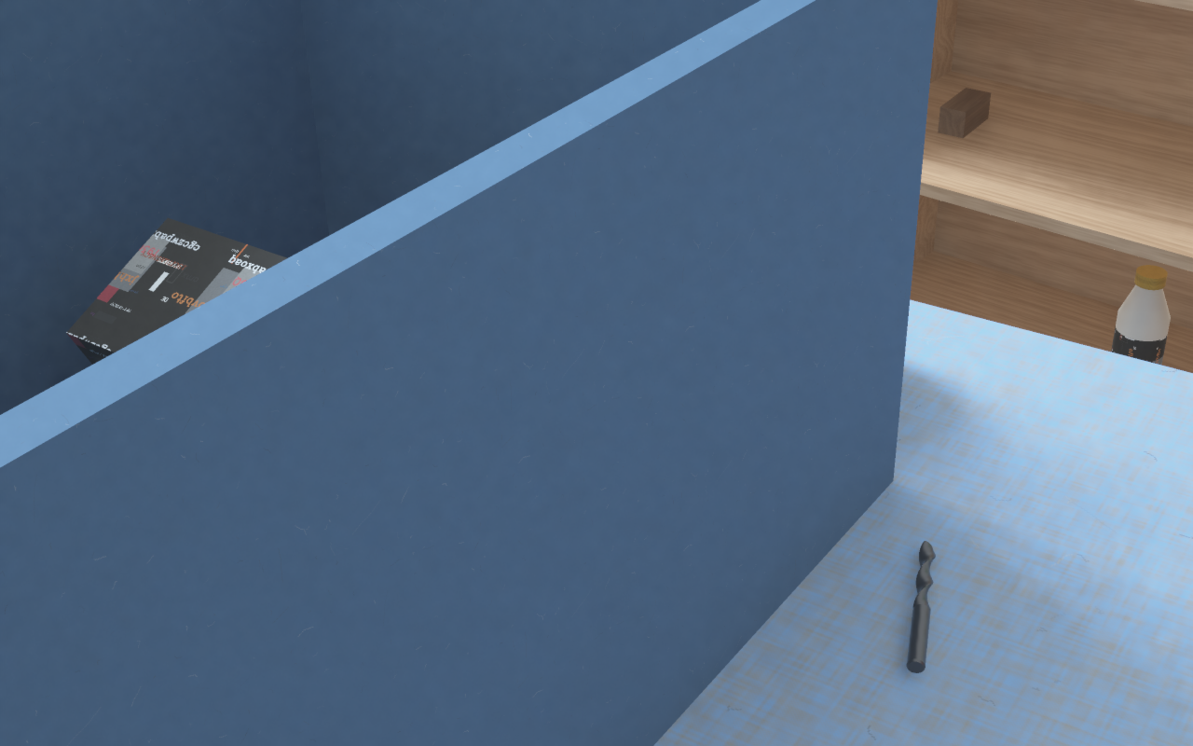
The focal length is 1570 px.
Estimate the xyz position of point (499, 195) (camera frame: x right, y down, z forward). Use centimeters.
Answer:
(-2.2, -3.9, 34.7)

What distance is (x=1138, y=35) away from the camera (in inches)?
66.79

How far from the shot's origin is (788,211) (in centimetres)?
47.3

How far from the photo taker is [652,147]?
0.40 metres

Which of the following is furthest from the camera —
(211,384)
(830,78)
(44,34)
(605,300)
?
(44,34)

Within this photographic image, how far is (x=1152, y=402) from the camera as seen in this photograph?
0.67 metres

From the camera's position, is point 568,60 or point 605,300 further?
point 568,60

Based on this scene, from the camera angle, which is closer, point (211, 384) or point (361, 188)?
point (211, 384)

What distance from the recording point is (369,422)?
331mm

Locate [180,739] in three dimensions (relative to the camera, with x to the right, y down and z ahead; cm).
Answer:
(-8.2, 7.2, 31.0)

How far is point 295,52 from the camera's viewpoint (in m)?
0.69

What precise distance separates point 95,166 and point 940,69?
139.2 centimetres

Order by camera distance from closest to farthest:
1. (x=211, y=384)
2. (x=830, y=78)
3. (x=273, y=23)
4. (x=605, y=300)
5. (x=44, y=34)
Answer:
1. (x=211, y=384)
2. (x=605, y=300)
3. (x=830, y=78)
4. (x=44, y=34)
5. (x=273, y=23)

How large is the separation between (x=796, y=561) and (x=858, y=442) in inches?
2.06

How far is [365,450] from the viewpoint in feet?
1.09

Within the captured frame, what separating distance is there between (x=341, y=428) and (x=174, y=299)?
25.9 centimetres

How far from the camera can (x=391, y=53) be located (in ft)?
2.17

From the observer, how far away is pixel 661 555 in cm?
46.7

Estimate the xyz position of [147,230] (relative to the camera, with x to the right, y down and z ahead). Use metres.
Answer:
(-0.184, -0.058, 0.644)

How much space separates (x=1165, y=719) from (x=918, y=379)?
216mm

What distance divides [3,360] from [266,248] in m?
0.14

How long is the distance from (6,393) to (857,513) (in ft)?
1.09

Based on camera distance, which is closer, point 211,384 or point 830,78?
point 211,384
